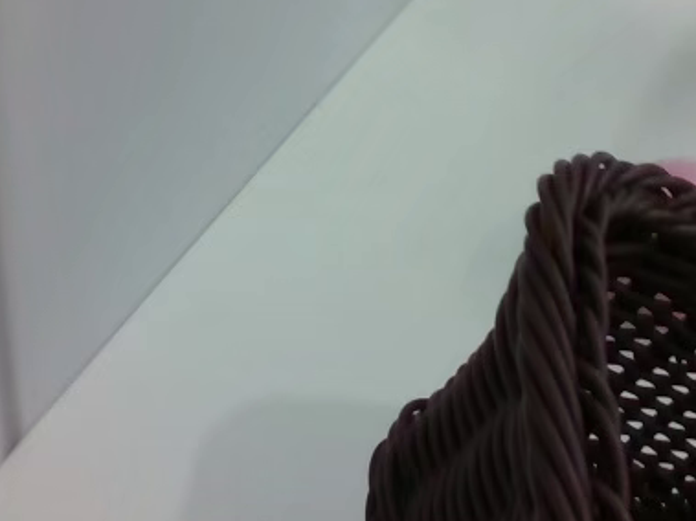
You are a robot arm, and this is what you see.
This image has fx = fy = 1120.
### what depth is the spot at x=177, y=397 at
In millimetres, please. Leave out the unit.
419

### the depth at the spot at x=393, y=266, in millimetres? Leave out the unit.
473

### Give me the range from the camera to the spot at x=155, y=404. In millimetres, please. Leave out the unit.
416

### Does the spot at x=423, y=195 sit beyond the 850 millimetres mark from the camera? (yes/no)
no

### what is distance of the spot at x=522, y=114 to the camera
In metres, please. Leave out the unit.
0.545

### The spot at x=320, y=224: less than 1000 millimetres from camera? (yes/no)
yes

